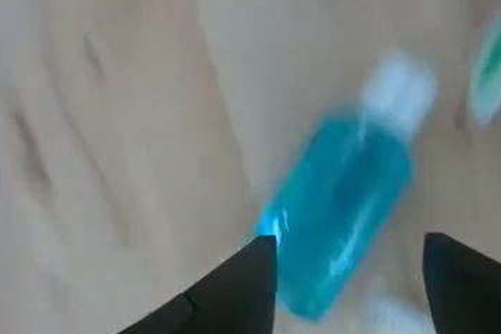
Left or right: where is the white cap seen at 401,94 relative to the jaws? Right
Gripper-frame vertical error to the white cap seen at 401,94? Up 2.3cm
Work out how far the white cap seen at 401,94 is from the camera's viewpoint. 16.4cm
